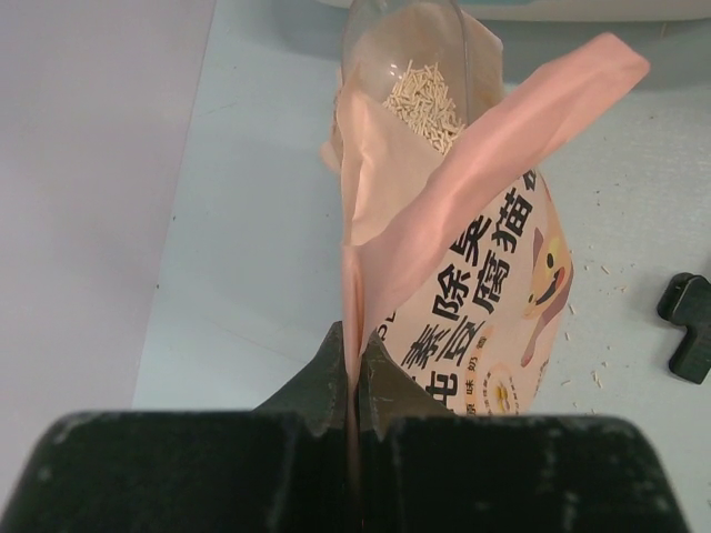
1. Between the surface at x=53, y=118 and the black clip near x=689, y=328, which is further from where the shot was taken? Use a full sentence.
When the black clip near x=689, y=328 and the surface at x=53, y=118 are compared by camera distance, the farther is the surface at x=53, y=118.
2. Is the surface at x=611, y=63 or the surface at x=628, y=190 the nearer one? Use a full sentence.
Between the surface at x=611, y=63 and the surface at x=628, y=190, the one that comes first in depth is the surface at x=611, y=63.
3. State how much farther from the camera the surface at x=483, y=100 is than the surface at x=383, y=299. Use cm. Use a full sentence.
The depth gap between the surface at x=383, y=299 and the farther surface at x=483, y=100 is 7.5 cm.
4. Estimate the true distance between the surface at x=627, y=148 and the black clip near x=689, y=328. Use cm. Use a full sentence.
From the surface at x=627, y=148 to the black clip near x=689, y=328 it is 13.9 cm.
